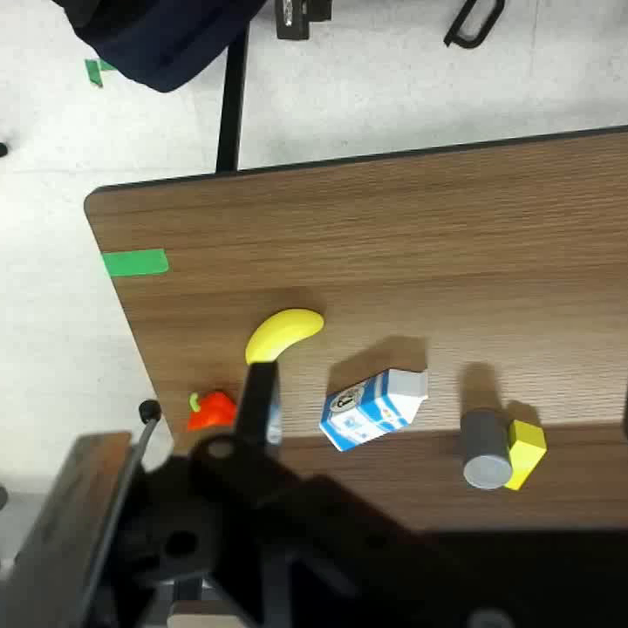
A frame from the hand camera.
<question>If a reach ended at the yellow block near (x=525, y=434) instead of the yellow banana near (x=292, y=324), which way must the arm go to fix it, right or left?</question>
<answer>left</answer>
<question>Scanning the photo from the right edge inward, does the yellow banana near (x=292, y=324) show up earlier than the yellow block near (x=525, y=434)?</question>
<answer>no</answer>
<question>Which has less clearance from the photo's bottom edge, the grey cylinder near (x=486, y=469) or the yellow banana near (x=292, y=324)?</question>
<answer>the grey cylinder</answer>
